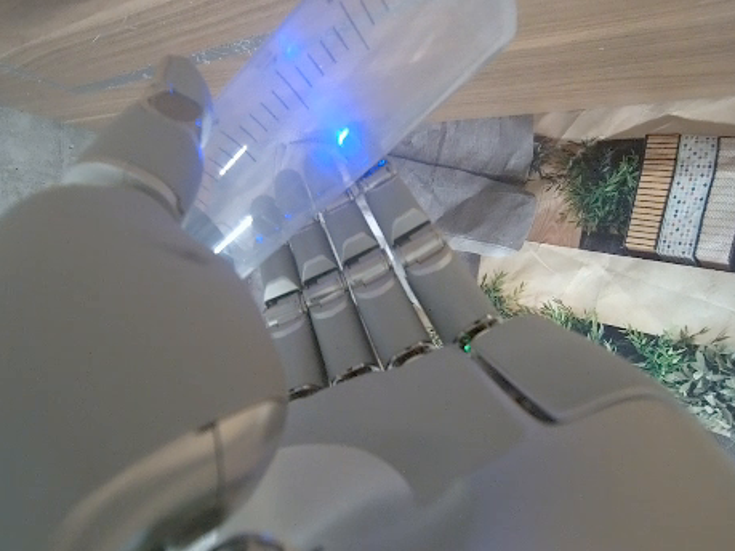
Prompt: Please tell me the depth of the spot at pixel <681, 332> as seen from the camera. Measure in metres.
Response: About 0.407m.

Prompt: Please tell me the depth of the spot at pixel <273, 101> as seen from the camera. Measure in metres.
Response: About 0.113m.

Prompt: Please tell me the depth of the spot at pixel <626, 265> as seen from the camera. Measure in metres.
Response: About 0.419m.

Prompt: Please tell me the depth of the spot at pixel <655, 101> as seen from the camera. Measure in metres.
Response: About 0.413m.

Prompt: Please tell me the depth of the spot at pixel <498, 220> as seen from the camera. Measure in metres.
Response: About 0.478m.

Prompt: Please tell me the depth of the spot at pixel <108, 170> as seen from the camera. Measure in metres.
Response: About 0.067m.

